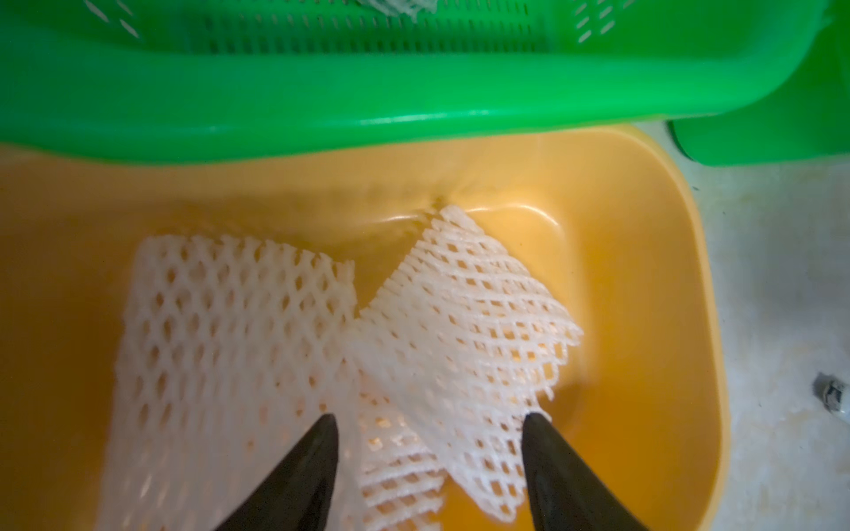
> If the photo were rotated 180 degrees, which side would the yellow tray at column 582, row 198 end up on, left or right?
left
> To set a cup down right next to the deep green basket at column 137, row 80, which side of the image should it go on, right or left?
left
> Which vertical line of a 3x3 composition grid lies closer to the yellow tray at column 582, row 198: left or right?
right
